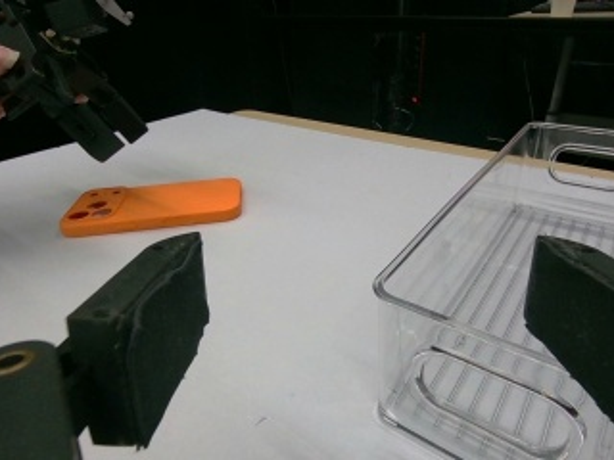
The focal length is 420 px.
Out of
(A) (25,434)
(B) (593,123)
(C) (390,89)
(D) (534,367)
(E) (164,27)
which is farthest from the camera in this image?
(C) (390,89)

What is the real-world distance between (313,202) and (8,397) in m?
0.346

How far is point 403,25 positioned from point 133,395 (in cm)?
129.8

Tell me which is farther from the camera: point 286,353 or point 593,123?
point 593,123

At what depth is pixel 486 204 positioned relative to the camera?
262 mm

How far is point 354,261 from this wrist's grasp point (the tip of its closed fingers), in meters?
0.191

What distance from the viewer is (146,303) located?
0.223ft

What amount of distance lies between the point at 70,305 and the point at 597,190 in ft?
1.274

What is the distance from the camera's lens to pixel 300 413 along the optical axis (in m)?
0.195

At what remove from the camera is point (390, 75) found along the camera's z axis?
2.044m

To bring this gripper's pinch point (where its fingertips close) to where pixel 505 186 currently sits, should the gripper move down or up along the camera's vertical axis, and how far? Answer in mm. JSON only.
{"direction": "up", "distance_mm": 38}

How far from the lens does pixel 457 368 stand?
0.203 metres

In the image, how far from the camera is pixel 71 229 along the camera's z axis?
354 millimetres

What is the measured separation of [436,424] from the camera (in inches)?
7.02

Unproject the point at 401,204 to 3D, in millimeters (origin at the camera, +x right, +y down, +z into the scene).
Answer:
(87, -24, 378)

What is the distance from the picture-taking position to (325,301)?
0.264 metres

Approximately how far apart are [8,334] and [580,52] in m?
1.780

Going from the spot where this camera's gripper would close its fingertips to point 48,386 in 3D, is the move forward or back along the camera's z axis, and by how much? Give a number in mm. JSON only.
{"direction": "back", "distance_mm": 59}

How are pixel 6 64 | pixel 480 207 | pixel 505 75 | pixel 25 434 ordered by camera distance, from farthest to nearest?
1. pixel 505 75
2. pixel 6 64
3. pixel 480 207
4. pixel 25 434

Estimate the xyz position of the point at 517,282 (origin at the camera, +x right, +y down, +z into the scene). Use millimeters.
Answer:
(137, 34, 264)

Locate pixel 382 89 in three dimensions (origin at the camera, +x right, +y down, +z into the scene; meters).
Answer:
(0.370, -0.683, 1.998)

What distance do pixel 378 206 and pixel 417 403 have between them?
222 mm

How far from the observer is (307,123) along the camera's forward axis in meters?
0.700

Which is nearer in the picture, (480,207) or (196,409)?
(196,409)

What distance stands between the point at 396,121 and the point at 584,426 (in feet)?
7.067

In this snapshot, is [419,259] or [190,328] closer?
[190,328]

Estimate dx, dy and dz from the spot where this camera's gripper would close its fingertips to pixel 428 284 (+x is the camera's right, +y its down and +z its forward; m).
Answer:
(0.046, 0.021, 0.094)
